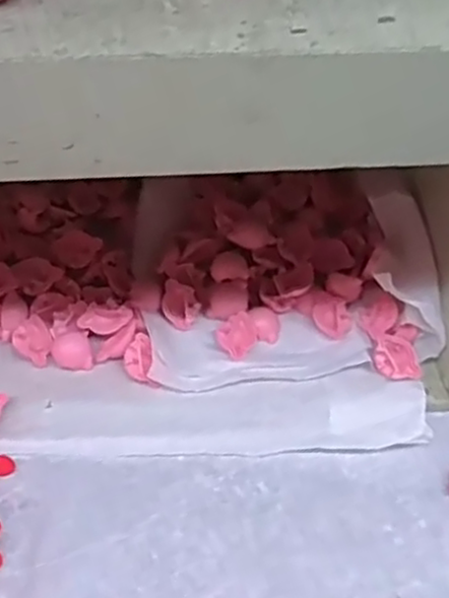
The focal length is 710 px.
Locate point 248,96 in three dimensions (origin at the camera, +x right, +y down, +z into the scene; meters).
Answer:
(0.010, -0.086, 0.305)

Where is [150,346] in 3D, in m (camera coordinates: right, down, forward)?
(-0.053, 0.034, 0.497)

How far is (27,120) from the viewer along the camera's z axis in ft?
0.97

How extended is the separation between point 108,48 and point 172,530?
0.30 meters

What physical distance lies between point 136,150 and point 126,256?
25.1 cm

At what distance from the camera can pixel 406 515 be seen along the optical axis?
0.47 meters

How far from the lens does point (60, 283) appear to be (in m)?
0.53

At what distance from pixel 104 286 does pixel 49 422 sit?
0.12 meters

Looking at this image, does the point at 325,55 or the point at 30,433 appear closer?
the point at 325,55

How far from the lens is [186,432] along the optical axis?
489mm

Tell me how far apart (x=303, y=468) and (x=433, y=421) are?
106 mm

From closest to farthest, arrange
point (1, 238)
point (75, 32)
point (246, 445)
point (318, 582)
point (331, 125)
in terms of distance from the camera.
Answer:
point (75, 32) → point (331, 125) → point (318, 582) → point (246, 445) → point (1, 238)

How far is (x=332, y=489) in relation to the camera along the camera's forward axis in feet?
1.56

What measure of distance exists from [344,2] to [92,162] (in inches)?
5.09

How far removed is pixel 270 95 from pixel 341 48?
3.4cm

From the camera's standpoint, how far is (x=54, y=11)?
295mm

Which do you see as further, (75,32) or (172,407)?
(172,407)

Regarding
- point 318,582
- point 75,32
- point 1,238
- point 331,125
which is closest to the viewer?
point 75,32

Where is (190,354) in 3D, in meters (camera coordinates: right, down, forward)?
(-0.025, 0.041, 0.514)

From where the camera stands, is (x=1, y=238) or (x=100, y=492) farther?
(x=1, y=238)

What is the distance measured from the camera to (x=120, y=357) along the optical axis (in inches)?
19.76

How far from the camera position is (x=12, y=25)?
28.7cm

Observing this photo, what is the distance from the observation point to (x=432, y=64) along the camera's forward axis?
30.1cm
